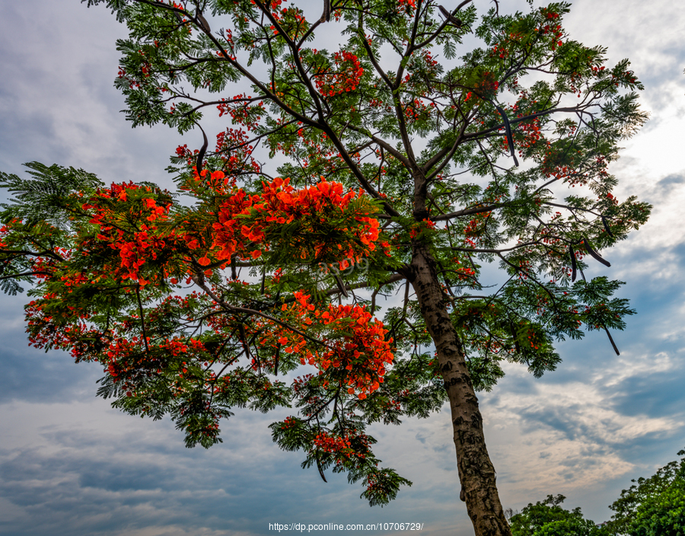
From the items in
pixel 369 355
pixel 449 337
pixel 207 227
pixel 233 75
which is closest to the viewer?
pixel 207 227

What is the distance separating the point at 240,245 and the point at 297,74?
4154mm

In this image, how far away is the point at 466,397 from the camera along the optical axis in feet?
12.1

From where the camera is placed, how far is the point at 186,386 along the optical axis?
17.5 ft

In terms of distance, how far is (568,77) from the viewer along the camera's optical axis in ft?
17.2

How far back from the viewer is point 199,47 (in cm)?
473

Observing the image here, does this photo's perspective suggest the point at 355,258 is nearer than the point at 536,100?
Yes

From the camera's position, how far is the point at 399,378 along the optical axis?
6508 mm

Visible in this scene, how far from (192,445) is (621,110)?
9200 mm

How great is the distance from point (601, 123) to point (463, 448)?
5858mm

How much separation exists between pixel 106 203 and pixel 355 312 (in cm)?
230

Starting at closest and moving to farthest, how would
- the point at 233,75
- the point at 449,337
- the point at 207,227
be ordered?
the point at 207,227 < the point at 449,337 < the point at 233,75

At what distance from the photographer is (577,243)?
5.05 meters

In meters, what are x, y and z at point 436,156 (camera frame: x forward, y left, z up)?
(6.18, -1.84, 2.18)

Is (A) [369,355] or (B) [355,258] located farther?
(A) [369,355]

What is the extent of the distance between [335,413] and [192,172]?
13.5ft

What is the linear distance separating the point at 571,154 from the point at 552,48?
1.90 metres

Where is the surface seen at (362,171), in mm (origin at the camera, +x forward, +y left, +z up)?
(7281, -464, 2217)

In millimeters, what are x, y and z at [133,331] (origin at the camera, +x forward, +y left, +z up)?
(5301, 3502, -1065)

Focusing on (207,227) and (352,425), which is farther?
(352,425)

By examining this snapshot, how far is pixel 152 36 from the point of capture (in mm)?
4395

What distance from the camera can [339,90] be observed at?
218 inches

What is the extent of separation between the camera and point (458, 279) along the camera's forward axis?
20.3 feet
